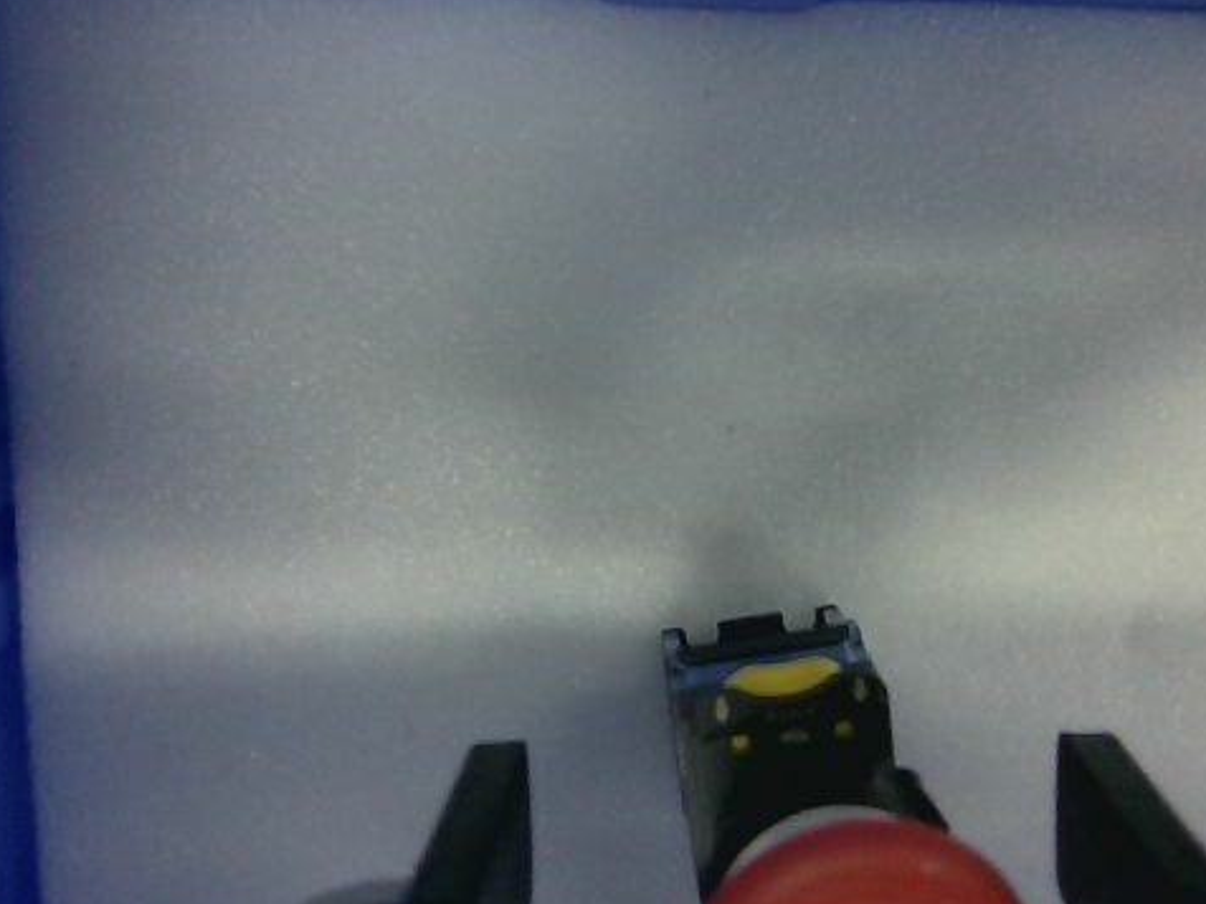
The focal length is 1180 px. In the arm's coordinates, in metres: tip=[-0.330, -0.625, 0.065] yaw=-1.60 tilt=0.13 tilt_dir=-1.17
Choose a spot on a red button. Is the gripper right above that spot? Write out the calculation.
Red button: at (857, 895)
Spot straight below the gripper: (788, 788)
Error right in the image ≈ 0.001 m
Error up in the image ≈ 0.005 m (as if seen from straight overhead; perspective puts the point's pixel below the landing spot)
Image right, in the arm's axes = (cos(yaw), sin(yaw)) = (cos(-1.60), sin(-1.60)) = (-0.029, -1.000)
Image up, in the arm's axes = (-sin(yaw), cos(yaw)) = (1.000, -0.029)
Move = error right × image right + error up × image up = 0.001 × (-0.029, -1.000) + 0.005 × (1.000, -0.029) = (0.005, -0.001) m
Target = tip + move = (-0.330, -0.625) + (0.005, -0.001) = (-0.325, -0.626) m
Distance to move = √(0.005² + (-0.001)²) = 0.005 m
Lined up (within 0.02 m)? 0.005 < 0.02, so yes
